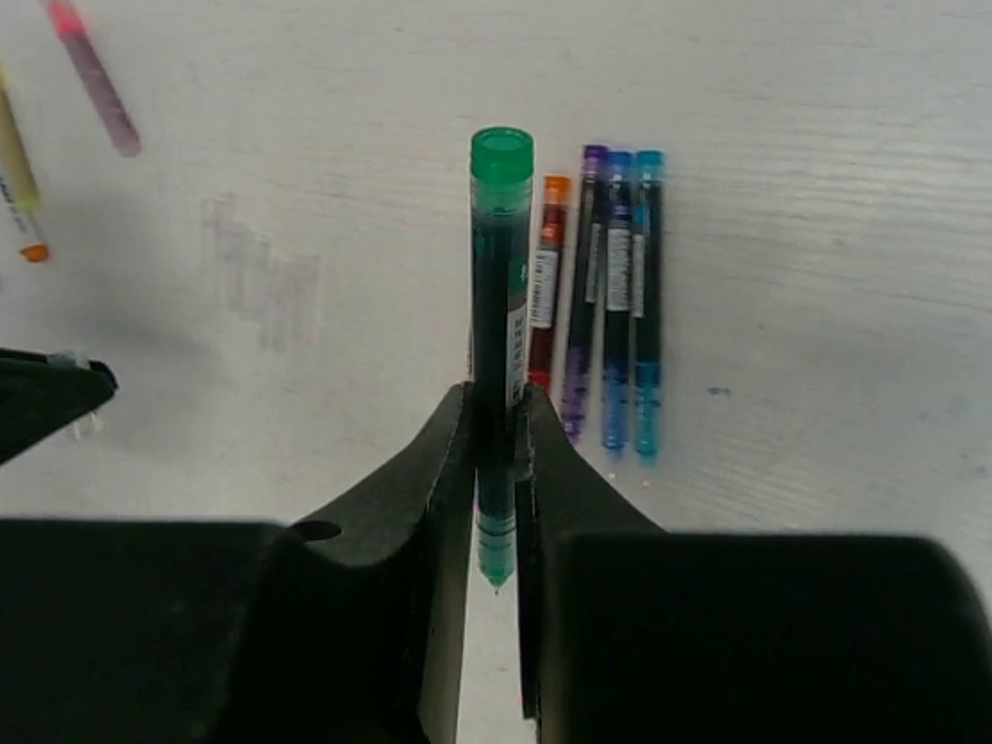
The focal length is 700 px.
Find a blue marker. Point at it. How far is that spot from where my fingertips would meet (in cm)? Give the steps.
Where the fingertips would meet: pixel (499, 403), depth ≈ 14.9 cm
Blue marker: pixel (619, 206), depth ≈ 25.4 cm
Forward = object depth − fingertip depth = 25.4 − 14.9 = 10.5 cm
Right of the fingertips ≈ 3.9 cm
Down from the fingertips ≈ -6.0 cm
Total distance = √(forward² + right² + down²) = √(10.5² + 3.9² + (-6.0)²) = 12.7 cm
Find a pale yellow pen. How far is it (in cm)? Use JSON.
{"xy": [2, 109], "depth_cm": 43.2}
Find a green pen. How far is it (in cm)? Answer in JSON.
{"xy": [499, 149], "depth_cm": 10.3}
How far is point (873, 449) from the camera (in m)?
0.231
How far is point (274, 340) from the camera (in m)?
0.350
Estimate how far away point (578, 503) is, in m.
0.086
